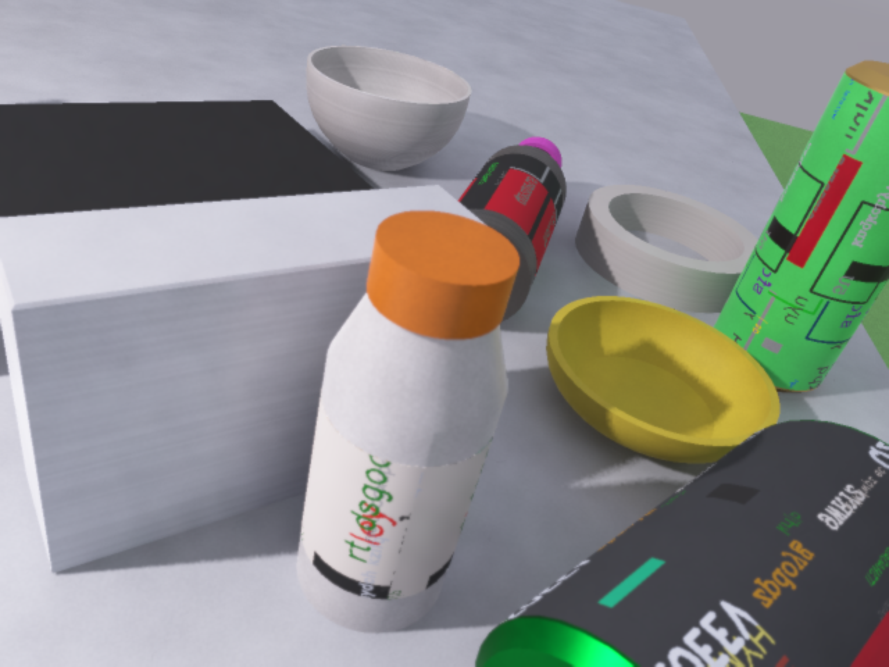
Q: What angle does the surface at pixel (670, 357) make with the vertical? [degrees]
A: 50 degrees.
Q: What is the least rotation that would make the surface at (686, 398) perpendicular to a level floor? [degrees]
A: 90 degrees.
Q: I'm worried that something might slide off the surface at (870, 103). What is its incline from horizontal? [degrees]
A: 90 degrees.
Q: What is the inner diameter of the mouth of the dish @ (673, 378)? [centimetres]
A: 8.5 centimetres.
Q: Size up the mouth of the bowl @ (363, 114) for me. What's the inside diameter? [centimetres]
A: 9.1 centimetres.
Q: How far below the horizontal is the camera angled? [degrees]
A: 34 degrees.
